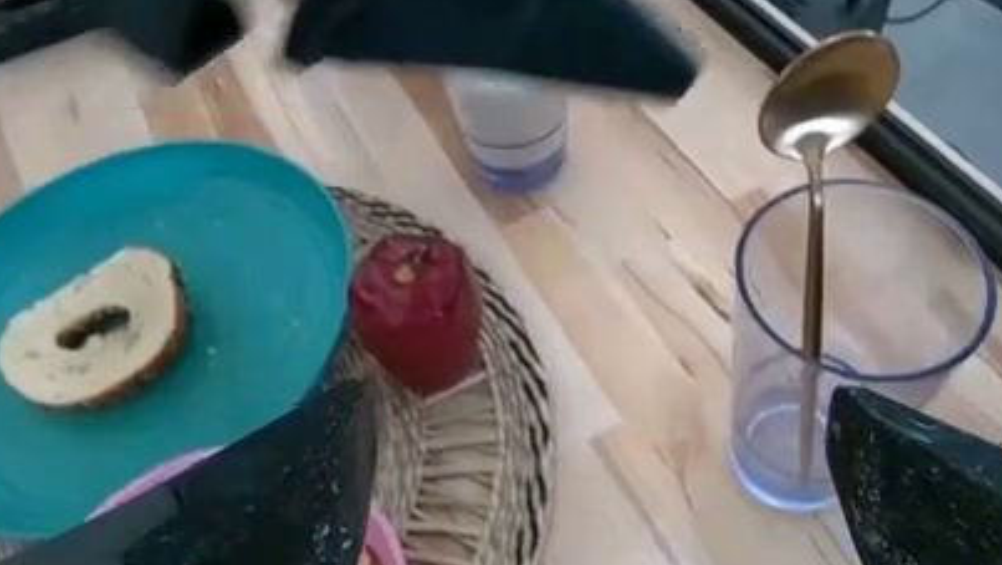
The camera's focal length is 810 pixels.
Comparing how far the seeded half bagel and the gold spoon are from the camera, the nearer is the gold spoon.
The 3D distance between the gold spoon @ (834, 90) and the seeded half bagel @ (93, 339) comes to 387mm.
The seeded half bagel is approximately 98mm in width.
